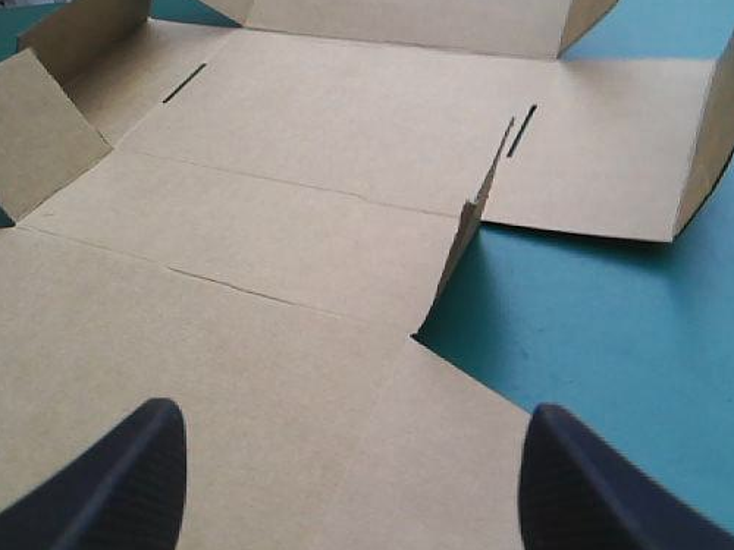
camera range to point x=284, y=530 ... 30.7 centimetres
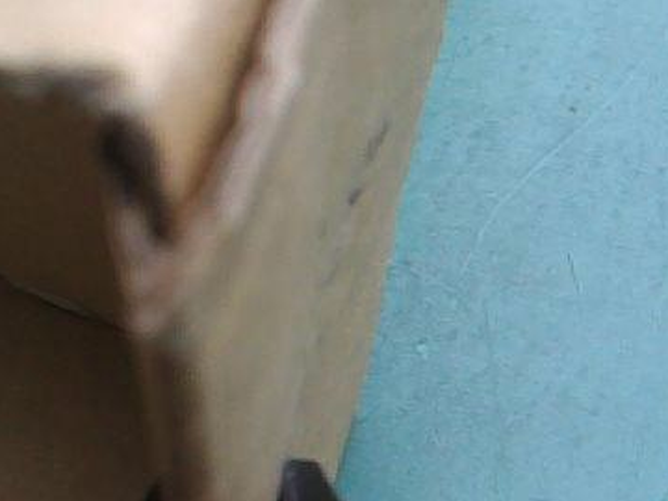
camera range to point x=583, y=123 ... 28.4 centimetres
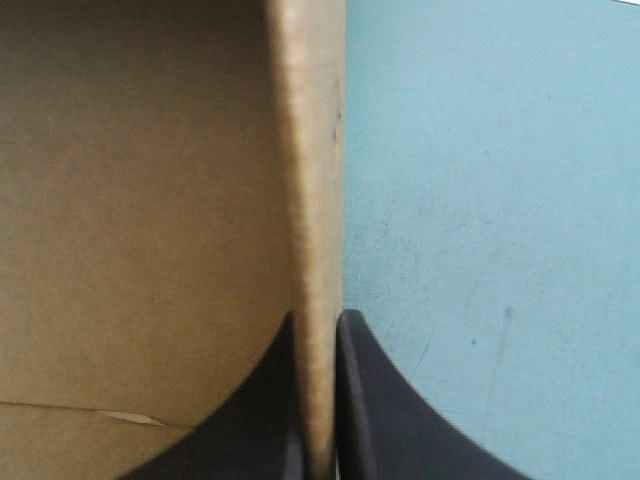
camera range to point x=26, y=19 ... 16.8 centimetres
